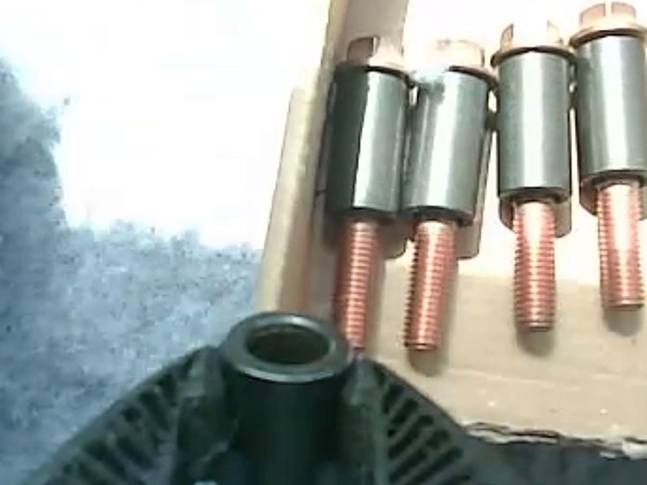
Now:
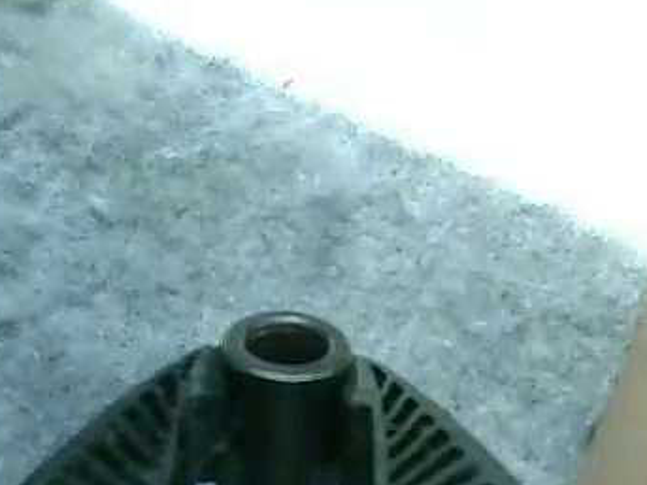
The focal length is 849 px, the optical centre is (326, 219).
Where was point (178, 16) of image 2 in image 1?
out of view
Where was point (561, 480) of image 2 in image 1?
hidden
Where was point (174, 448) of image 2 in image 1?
on the gripper
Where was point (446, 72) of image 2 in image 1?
[62, 12]
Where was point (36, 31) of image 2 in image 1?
out of view
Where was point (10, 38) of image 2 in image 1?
out of view
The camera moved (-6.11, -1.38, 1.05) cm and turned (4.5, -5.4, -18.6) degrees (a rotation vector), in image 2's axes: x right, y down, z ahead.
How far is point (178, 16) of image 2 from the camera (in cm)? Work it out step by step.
Same point in image 1: out of view, so can't triangulate
Depth by eye ≈ 22.6 cm
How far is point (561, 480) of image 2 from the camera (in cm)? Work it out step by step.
Same point in image 1: hidden, so can't triangulate
Depth by eye ≈ 18.8 cm
